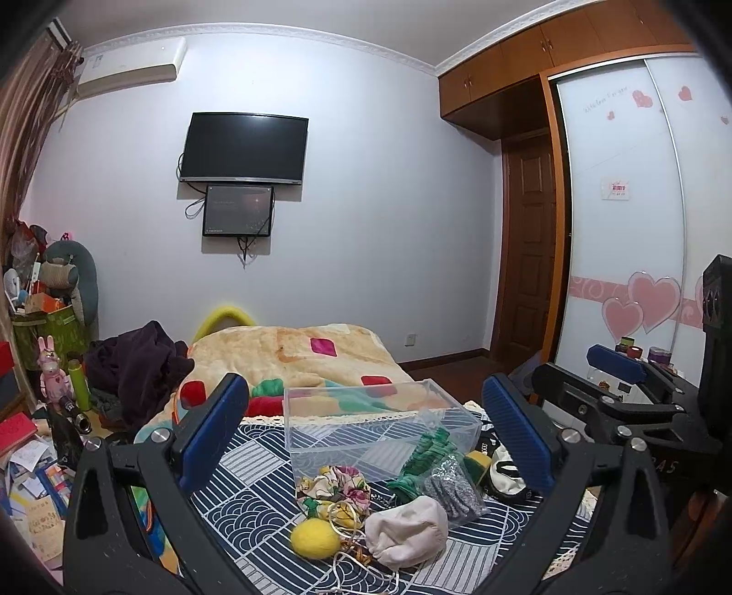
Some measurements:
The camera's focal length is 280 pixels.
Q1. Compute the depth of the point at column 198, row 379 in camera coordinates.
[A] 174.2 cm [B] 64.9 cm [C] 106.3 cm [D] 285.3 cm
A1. [B]

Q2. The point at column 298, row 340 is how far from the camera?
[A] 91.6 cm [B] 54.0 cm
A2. [A]

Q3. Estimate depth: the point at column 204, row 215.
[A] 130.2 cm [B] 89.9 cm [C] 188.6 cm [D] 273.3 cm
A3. [A]

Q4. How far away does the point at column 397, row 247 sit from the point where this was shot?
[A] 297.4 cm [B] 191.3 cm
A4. [B]

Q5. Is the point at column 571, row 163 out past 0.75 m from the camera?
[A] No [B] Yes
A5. [B]

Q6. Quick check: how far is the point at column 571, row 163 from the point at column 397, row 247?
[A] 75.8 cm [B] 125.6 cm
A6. [B]

